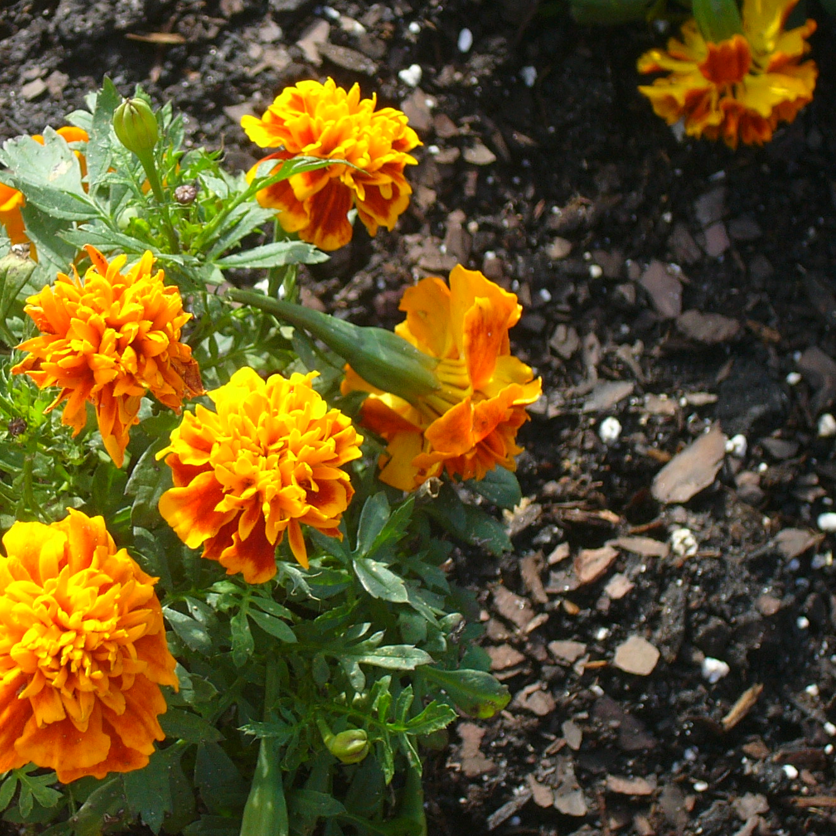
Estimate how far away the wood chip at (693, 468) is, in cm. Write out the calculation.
Edge pixels: (652, 495), (726, 438)
Real size ≈ 2.5 cm
Size in pixels = √((726 - 652)² + (495 - 438)²) = 93 px
Focal length ≈ 3200 px
Depth = focal length · real size / size in pixels = 3200 · 2.5 / 93 = 86.0 cm
